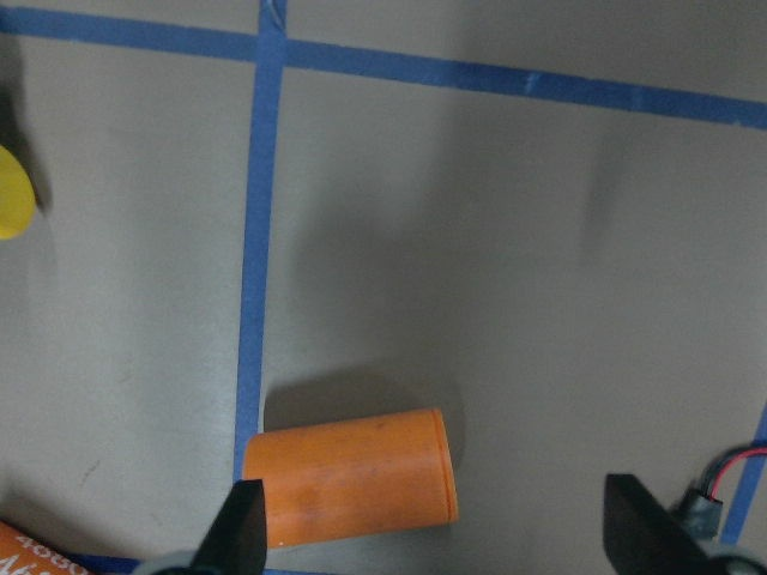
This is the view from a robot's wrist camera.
From the camera's view, which of right or left makes the statement 'the plain orange cylinder at (355, 473) lies to the ___ of the yellow cap at (10, 192)' true? Answer: right
With x increasing toward the image's left edge, which of the plain orange cylinder at (355, 473) or the yellow cap at (10, 192) has the larger x? Answer: the yellow cap
